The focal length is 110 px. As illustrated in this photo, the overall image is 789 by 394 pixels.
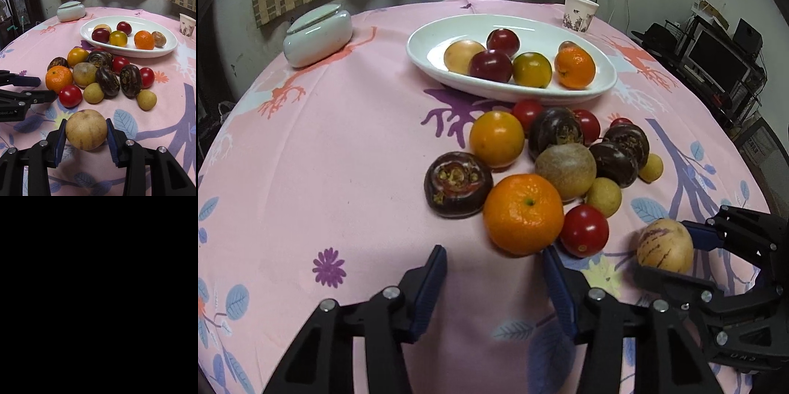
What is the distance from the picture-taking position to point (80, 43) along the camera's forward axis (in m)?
0.254

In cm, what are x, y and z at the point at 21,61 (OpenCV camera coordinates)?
(-21.4, -10.4, 25.1)

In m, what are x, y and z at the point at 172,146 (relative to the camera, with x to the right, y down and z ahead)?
(0.097, 0.062, 0.110)

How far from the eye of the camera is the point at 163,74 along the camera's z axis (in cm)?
18.0

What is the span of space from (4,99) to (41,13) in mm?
1619

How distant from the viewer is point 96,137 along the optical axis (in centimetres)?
9.4

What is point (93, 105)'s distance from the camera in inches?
6.17

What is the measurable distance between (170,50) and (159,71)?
0.156 feet

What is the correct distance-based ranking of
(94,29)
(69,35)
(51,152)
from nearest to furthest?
(51,152) < (94,29) < (69,35)

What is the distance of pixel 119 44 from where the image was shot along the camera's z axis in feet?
0.652

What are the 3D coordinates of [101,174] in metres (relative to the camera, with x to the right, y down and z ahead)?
(0.006, 0.084, 0.103)

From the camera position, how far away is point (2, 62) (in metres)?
0.268

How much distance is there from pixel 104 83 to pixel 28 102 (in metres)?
0.095

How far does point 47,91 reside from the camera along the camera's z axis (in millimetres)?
147

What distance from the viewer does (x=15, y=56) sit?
10.75 inches

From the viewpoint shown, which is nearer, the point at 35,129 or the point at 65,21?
the point at 35,129

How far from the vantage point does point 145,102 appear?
13.3 centimetres

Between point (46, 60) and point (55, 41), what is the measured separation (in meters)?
0.098

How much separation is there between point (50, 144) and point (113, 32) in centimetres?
22.2

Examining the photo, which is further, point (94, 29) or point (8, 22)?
point (8, 22)

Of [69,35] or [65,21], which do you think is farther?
[65,21]

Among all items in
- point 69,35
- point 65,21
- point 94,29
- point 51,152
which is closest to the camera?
point 51,152

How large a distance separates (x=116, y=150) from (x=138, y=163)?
2.1 centimetres
